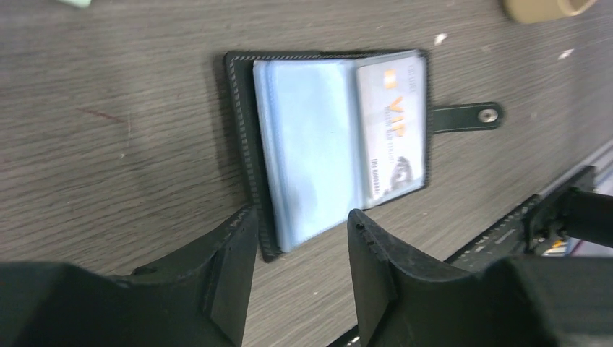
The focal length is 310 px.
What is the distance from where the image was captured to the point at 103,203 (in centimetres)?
13.2

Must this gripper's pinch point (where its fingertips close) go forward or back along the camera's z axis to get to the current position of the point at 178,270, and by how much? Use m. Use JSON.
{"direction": "back", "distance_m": 0.077}

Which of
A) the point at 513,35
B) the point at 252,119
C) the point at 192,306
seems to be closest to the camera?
the point at 192,306

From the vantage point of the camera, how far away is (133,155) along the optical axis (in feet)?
0.44

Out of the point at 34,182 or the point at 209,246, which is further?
the point at 34,182

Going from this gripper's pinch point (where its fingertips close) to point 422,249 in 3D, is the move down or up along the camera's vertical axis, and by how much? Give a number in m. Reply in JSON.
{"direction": "down", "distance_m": 0.045}

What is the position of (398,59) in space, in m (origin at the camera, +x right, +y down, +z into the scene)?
(0.059, -0.074, 0.199)

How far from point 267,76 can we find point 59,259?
119mm

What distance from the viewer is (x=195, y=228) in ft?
0.51

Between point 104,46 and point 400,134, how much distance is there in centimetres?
17.1

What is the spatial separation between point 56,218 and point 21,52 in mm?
63

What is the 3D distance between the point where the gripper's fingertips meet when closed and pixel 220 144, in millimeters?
53

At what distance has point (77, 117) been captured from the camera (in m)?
0.12

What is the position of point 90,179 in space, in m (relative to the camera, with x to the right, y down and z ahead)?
(-0.089, 0.002, 0.128)

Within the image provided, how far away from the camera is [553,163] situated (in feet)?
1.27

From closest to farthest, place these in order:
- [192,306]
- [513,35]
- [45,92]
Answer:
[192,306], [45,92], [513,35]

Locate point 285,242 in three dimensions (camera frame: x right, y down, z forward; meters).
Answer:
(-0.011, 0.036, 0.168)

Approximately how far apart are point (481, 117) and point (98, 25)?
0.24 m

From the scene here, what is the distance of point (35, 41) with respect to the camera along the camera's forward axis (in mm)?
112

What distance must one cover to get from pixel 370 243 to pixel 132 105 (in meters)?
0.11

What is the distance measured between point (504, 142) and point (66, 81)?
1.150ft

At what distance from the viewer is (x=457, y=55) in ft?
0.81

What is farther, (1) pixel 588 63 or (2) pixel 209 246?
(1) pixel 588 63

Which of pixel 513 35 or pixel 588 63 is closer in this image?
pixel 513 35

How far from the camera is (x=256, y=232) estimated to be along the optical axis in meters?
0.14

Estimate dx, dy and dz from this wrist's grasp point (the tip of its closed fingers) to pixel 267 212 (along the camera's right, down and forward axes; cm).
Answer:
(-1.8, 0.1, 1.3)

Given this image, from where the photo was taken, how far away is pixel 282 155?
163 millimetres
